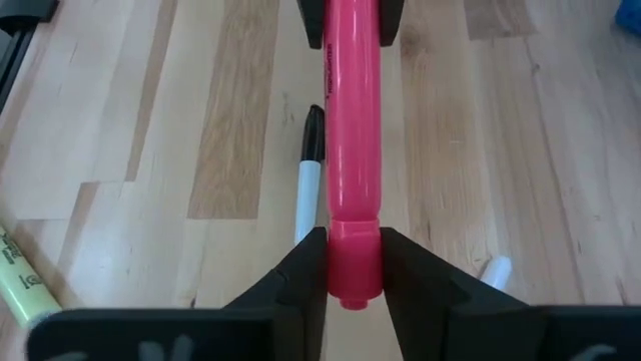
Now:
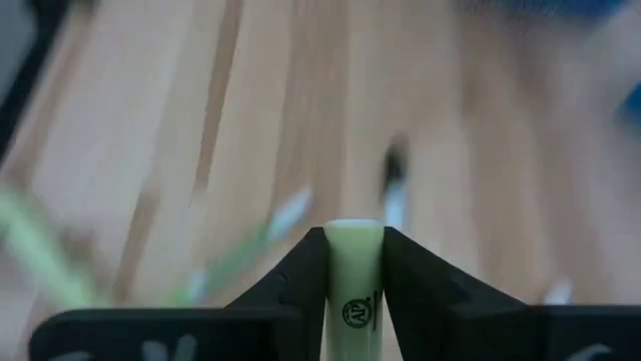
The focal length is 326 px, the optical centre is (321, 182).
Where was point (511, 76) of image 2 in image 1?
[474, 15]
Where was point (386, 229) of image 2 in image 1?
on the gripper
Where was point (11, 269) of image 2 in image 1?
out of view
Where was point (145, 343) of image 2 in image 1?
on the gripper
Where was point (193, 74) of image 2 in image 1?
[139, 69]
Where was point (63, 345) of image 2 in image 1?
on the gripper
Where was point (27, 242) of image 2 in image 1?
out of view
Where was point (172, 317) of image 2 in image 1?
on the gripper
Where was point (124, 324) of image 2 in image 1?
on the gripper
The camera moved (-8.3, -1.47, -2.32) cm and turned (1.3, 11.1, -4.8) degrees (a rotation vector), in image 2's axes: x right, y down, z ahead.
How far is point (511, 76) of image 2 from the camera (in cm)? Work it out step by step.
In image 1: (474, 15)
Lens distortion: small
Without the rotation = (474, 15) rotated by (-1.3, -11.1, 4.8) degrees = (413, 45)
Parallax in x = 413 - 511 = -98 px
Pixels from centre = 413 - 321 = 92 px
Depth = (focal length * move right - pixels from centre * move ahead) / parallax = (326 * (-8.3) - 92 * (-2.32)) / (-98) = (-2705.8 - (-213.44)) / (-98) = -2492.36 / (-98) = 25.4 cm
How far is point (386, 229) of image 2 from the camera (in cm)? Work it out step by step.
In image 1: it moves with the camera, so can't triangulate
Estimated depth ≈ 10.3 cm
